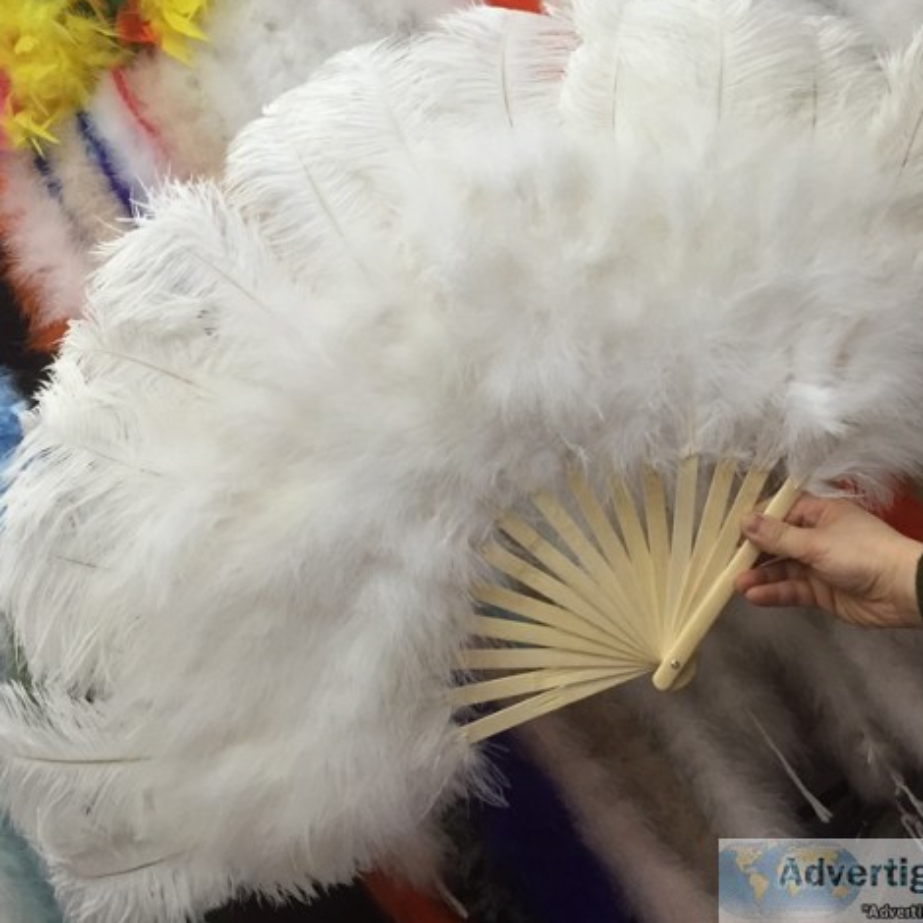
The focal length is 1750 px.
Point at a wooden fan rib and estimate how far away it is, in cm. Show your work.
Position in the image: (715, 597)
Endpoints: (656, 686), (792, 482)
Apparent span = √((792 - 656)² + (686 - 482)²) = 245 px
True span ≈ 17.5 cm
Depth = focal length · true span / apparent span = 1750 · 17.5 / 245 = 125.0 cm
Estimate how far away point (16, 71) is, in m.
1.64
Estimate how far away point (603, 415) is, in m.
1.23
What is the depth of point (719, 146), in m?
1.22
